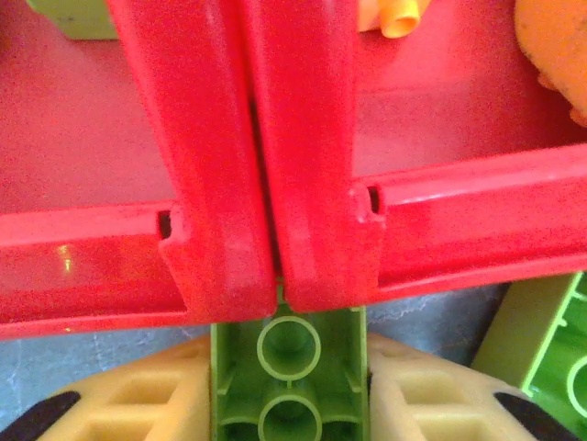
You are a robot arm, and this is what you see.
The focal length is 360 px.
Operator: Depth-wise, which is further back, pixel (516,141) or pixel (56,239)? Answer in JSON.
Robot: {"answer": "pixel (516,141)"}
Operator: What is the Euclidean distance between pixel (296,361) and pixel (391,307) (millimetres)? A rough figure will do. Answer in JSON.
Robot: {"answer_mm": 33}
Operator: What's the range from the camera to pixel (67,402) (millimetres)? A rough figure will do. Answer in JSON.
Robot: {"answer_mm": 62}
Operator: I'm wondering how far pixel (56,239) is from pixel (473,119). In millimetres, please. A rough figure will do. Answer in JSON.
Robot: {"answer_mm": 103}
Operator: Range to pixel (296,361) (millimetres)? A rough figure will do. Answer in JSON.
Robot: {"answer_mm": 77}
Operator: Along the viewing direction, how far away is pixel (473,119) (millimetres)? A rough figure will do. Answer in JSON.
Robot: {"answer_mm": 100}
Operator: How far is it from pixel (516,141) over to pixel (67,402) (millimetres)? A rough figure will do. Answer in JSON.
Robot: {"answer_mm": 121}
